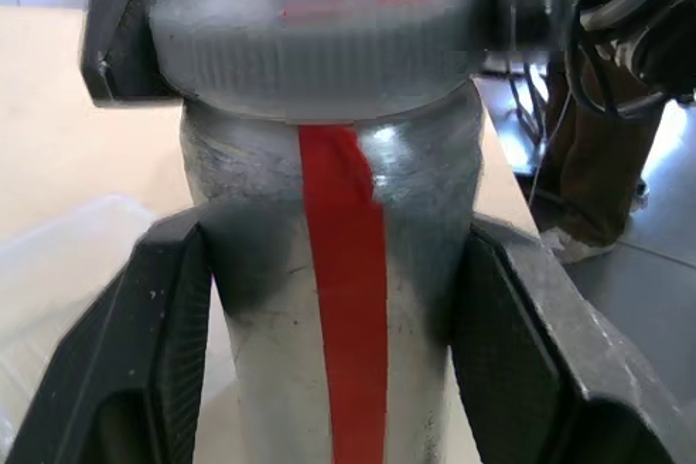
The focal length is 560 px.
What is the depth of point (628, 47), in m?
0.28
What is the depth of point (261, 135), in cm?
6.9
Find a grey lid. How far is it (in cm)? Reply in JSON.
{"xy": [350, 31], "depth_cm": 6.0}
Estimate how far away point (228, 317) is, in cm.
9.5
